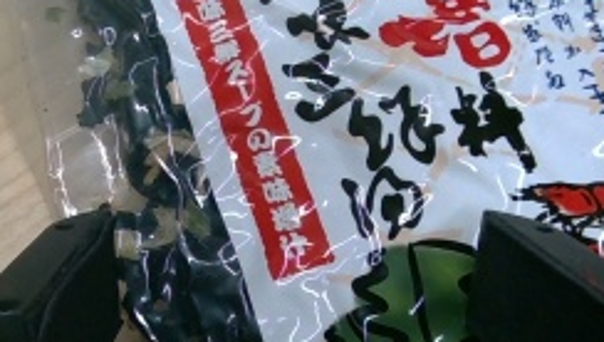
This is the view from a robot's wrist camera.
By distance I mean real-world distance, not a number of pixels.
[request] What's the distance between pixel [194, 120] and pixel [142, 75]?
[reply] 18 millimeters.
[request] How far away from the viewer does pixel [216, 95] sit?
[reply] 114 millimeters.
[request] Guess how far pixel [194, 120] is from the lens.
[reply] 112 millimeters.
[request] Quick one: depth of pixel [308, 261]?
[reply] 103 millimeters.
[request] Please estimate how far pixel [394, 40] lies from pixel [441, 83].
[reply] 14 millimeters.
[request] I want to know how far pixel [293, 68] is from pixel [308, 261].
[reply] 42 millimeters.
